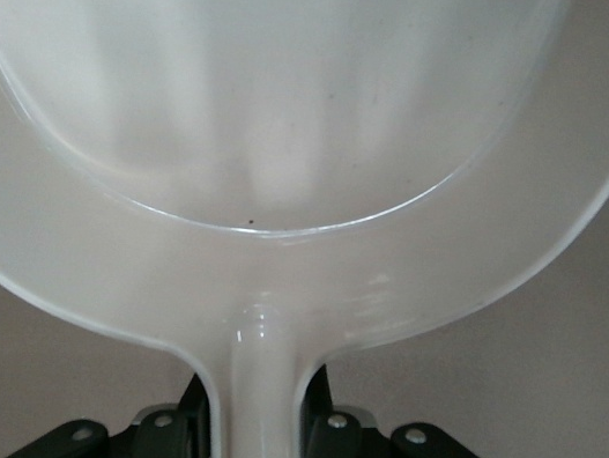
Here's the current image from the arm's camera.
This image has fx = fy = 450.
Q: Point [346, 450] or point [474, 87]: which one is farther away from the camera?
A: point [474, 87]
